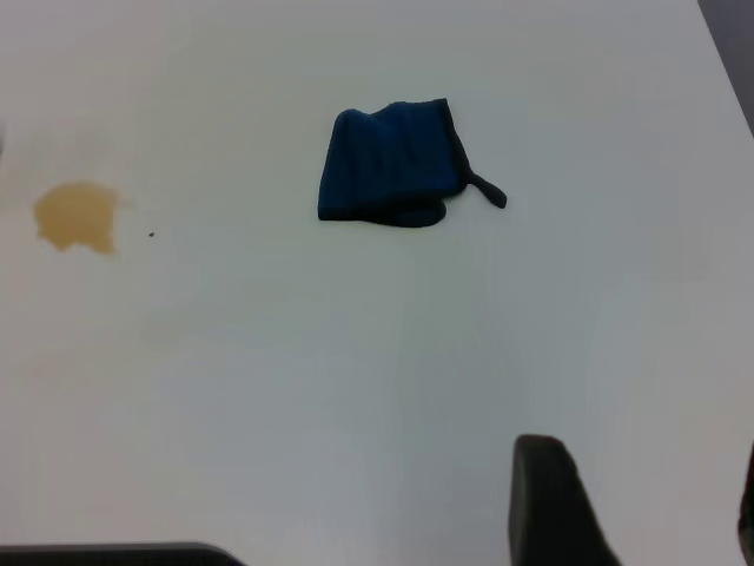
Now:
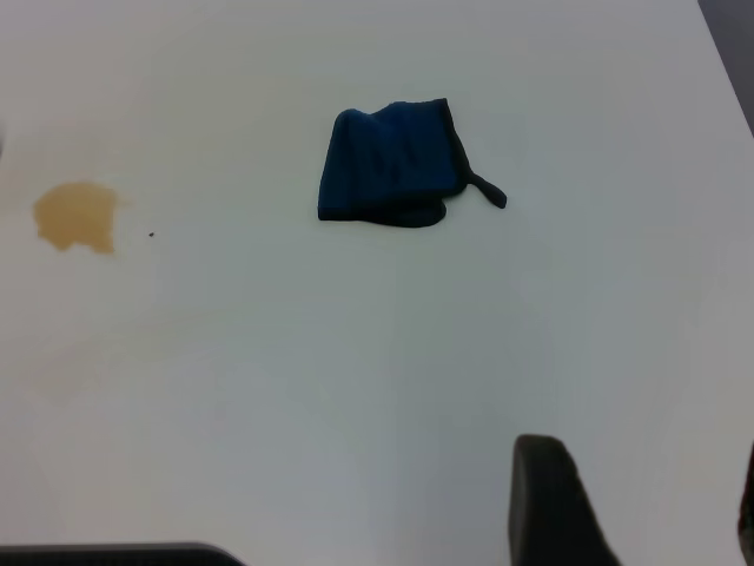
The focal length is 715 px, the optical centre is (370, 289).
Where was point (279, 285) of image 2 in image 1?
[279, 285]
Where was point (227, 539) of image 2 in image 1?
[228, 539]
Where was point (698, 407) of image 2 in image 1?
[697, 407]
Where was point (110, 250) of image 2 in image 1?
[110, 250]
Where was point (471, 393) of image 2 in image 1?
[472, 393]
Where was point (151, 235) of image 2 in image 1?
[151, 235]
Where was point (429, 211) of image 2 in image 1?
[429, 211]
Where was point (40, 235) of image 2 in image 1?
[40, 234]
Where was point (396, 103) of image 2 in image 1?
[396, 103]
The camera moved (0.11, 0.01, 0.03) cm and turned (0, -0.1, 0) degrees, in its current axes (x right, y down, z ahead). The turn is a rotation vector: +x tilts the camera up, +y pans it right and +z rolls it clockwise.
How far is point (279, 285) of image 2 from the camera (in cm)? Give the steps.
In image 1: (279, 285)
Lens distortion: small
Without the rotation = (279, 285) rotated by (0, 0.1, 0) degrees = (280, 285)
Parallax in x = 280 - 279 = 1 px, too small to triangulate
Depth ~ 55.7 cm
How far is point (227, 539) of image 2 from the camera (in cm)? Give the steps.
In image 1: (228, 539)
Lens distortion: small
Without the rotation = (228, 539) rotated by (0, 0.1, 0) degrees = (229, 539)
Parallax in x = 229 - 227 = 2 px, too small to triangulate
Depth ~ 45.5 cm
